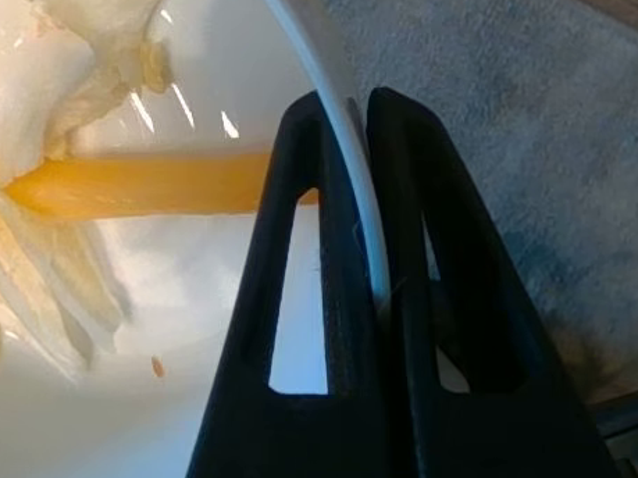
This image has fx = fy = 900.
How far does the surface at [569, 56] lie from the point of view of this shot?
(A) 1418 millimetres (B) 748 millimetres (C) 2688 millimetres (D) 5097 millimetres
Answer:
(B) 748 millimetres
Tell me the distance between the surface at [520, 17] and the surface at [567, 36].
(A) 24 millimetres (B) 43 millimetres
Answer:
(B) 43 millimetres
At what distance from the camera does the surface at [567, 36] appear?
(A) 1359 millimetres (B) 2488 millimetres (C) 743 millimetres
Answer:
(C) 743 millimetres
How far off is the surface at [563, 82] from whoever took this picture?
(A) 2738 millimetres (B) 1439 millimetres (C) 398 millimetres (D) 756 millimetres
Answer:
(D) 756 millimetres
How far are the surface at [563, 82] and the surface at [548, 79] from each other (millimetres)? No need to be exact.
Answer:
13 millimetres
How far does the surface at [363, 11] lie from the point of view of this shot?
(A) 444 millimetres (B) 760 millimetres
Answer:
(B) 760 millimetres
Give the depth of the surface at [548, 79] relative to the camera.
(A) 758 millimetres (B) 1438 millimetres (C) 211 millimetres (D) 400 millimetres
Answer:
(A) 758 millimetres
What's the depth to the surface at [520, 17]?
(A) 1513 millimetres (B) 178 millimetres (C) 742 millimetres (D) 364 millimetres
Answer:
(C) 742 millimetres
